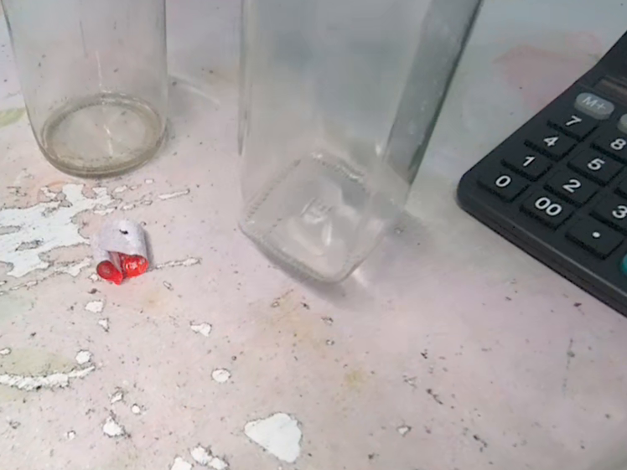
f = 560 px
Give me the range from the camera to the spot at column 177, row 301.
243 mm

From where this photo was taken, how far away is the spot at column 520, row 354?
259 mm

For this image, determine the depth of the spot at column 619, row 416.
247 mm

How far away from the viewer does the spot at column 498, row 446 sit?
226 mm

